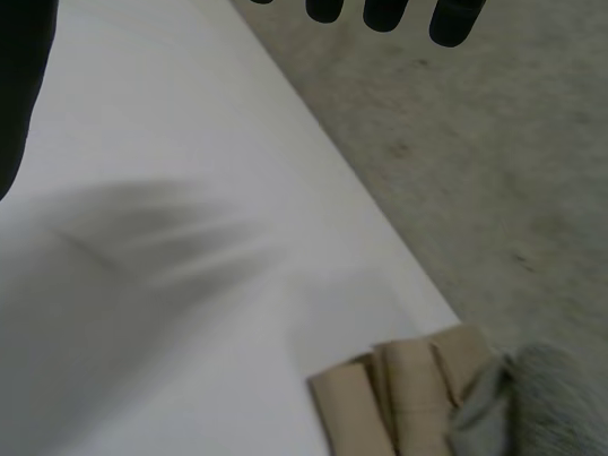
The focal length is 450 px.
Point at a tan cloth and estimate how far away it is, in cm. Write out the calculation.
Location: (342, 390)
Edges: (323, 424), (377, 407)
Size in the image = √((377 - 323)² + (424 - 407)²) = 57 px
True size ≈ 3.2 cm
Distance from the camera = focal length · true size / size in the image = 450 · 3.2 / 57 = 25.3 cm
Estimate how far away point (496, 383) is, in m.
0.301
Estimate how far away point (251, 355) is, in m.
0.249
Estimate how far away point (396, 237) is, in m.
0.616
